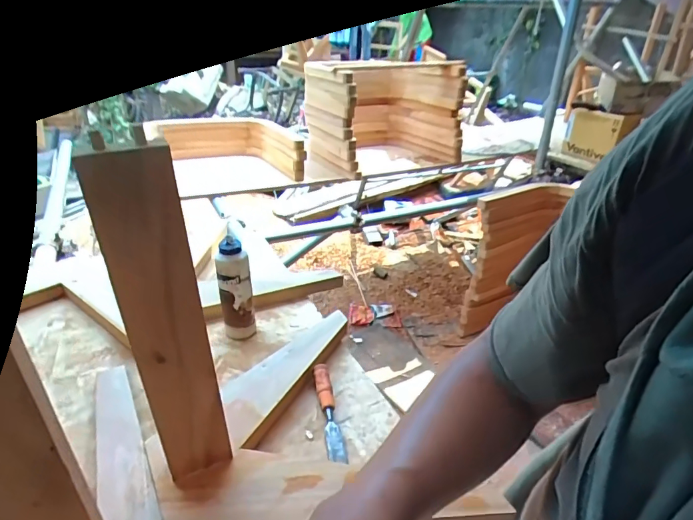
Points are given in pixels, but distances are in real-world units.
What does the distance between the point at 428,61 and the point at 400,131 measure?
19.31 inches

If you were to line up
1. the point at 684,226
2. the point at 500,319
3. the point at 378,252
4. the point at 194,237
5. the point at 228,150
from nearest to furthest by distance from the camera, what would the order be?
the point at 684,226 → the point at 500,319 → the point at 194,237 → the point at 228,150 → the point at 378,252

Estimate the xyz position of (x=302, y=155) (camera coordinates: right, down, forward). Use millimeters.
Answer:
(-151, -361, 1518)

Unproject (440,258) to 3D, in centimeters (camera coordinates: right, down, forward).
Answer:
(57.7, -1.0, 268.2)

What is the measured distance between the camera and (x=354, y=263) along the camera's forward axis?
2599 millimetres

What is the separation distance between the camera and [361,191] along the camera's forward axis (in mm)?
2867

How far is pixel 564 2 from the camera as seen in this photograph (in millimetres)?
1731

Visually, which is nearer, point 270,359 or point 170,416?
point 170,416

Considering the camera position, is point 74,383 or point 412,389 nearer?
point 74,383

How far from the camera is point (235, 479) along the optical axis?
553mm

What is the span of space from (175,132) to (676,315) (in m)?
1.78

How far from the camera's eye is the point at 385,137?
2.08 metres

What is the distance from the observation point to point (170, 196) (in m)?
0.40

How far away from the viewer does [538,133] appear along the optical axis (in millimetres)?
2341

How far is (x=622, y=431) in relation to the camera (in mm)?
192

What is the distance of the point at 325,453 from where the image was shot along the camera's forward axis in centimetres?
63.2

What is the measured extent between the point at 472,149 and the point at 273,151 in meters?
0.91

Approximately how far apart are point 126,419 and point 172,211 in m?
0.38

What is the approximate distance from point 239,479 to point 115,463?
16.3cm

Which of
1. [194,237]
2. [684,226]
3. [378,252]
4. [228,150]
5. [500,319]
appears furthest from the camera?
[378,252]

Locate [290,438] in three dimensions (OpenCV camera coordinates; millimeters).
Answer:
(-84, 265, 652)

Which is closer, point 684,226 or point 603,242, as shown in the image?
point 684,226

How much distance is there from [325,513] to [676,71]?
2344 millimetres
